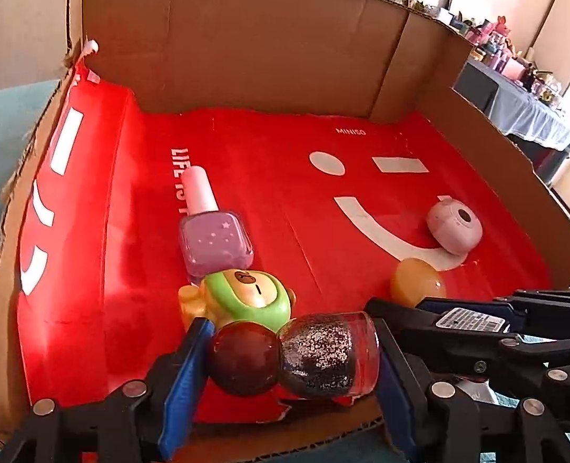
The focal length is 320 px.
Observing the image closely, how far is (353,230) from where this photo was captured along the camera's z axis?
0.22 meters

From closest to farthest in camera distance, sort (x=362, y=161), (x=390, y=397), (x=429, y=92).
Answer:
(x=390, y=397) < (x=362, y=161) < (x=429, y=92)

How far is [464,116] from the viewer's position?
286mm

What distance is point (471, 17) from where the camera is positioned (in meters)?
1.29

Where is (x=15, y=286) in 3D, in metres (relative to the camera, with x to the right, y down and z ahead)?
(-0.095, 0.018, 0.084)

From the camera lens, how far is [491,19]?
133.9 centimetres

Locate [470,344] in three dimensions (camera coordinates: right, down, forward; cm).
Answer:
(6.9, 4.1, 10.2)

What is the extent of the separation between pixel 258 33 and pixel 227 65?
0.123ft

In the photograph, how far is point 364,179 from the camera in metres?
0.27

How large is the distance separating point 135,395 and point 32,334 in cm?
5.7

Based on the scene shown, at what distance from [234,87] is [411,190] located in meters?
0.18

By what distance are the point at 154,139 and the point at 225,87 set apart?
0.259 feet

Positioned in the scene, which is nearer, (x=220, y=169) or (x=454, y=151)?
(x=220, y=169)

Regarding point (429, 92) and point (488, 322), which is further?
point (429, 92)

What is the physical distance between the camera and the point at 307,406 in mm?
121

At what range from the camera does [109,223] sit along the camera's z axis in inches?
6.00

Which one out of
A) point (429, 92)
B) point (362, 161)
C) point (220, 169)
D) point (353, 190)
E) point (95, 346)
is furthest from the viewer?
point (429, 92)

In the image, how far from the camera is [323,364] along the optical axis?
3.63 inches

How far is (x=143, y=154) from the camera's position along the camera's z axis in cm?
21.8

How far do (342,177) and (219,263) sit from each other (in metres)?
0.14

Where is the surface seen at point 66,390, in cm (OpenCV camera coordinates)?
(-8.4, 6.0, 9.3)

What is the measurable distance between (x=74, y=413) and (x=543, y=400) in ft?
0.44

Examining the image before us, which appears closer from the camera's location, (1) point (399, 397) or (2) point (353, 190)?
(1) point (399, 397)
